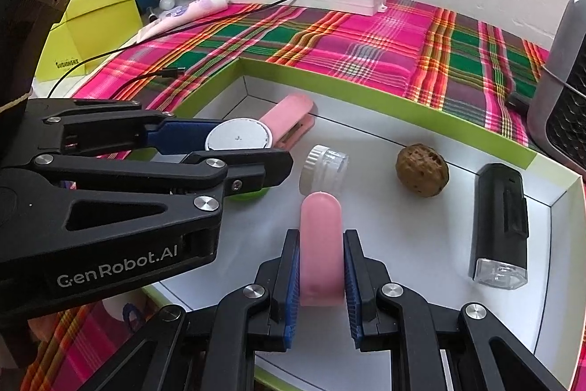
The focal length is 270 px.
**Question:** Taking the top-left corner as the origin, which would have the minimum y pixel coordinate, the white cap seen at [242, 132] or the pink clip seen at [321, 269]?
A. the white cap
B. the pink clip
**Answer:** A. the white cap

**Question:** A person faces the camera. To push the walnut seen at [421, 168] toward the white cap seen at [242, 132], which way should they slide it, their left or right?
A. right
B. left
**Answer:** A. right

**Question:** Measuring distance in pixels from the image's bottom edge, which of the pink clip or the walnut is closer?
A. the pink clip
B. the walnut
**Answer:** A. the pink clip

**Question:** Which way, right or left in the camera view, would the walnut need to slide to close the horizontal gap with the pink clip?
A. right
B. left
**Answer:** B. left

